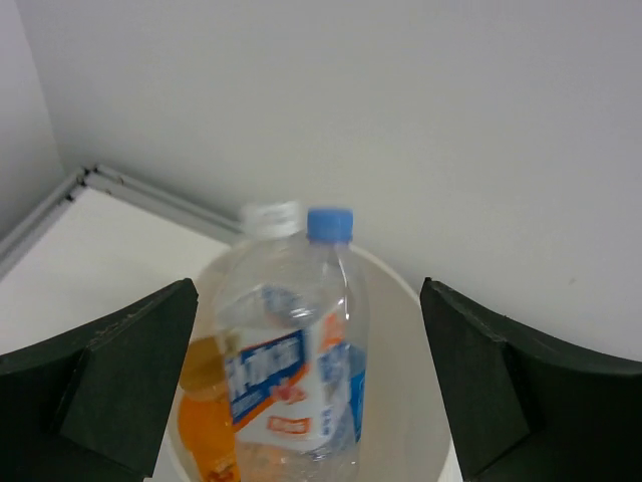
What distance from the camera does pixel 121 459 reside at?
0.10 meters

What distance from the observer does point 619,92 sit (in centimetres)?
35.0

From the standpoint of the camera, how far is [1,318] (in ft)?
1.35

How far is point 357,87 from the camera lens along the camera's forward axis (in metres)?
0.41

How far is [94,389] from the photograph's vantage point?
84mm

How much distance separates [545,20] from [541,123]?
96 mm

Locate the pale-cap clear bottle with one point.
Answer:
[264,291]

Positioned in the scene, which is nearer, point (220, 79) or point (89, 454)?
point (89, 454)

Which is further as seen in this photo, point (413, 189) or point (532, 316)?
point (532, 316)

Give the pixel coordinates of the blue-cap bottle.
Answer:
[339, 291]

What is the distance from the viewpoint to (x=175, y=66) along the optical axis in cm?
44.8

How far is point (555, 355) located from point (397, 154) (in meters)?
0.40

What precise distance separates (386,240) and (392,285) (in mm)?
274

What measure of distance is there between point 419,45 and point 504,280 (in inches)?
13.83

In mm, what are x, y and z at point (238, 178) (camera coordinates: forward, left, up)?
(547, 120, 88)

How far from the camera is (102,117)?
0.53 meters

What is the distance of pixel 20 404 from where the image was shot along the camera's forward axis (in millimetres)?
64

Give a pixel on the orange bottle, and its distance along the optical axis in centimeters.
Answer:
(207, 427), 23.3 centimeters

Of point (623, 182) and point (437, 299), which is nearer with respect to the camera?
point (437, 299)

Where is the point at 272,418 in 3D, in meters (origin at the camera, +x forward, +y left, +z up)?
(0.233, 0.031, -0.105)
